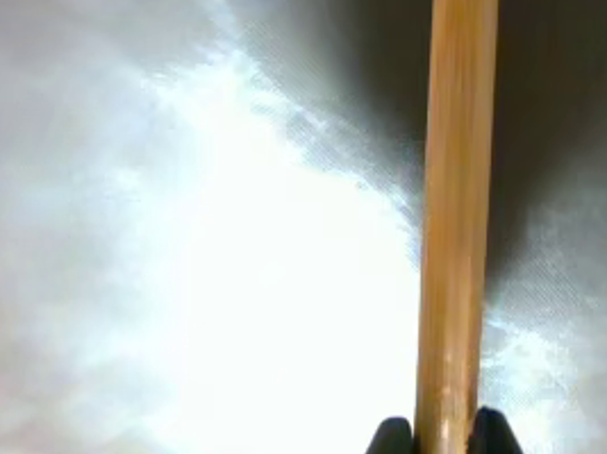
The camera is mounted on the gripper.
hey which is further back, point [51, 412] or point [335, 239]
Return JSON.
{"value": "point [51, 412]"}
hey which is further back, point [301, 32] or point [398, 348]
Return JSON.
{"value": "point [398, 348]"}
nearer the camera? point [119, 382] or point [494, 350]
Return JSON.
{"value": "point [494, 350]"}
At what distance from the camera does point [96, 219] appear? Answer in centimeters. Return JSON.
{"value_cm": 12.4}
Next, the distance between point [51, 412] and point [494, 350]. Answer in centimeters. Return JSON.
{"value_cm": 8.4}
